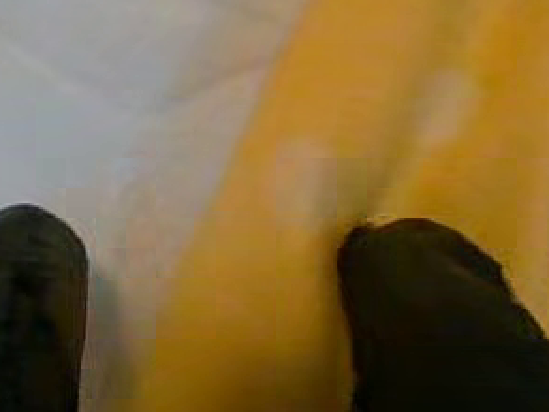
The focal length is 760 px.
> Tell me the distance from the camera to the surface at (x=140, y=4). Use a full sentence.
The camera's distance to the surface at (x=140, y=4) comes out to 13.2 cm.
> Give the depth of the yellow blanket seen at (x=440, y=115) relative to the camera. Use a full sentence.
The camera is separated from the yellow blanket seen at (x=440, y=115) by 11.1 cm.
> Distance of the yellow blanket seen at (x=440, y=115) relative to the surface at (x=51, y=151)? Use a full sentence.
Taking depth into account, the surface at (x=51, y=151) and the yellow blanket seen at (x=440, y=115) are 6.0 cm apart.
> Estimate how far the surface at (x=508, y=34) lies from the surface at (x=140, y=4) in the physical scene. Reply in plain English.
Straight-line distance, the surface at (x=140, y=4) to the surface at (x=508, y=34): 6.0 cm.
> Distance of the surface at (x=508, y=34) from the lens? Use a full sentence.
The picture puts the surface at (x=508, y=34) at a depth of 11.2 cm.
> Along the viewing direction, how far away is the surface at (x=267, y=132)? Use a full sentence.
In this image, the depth of the surface at (x=267, y=132) is roughly 11.2 cm.
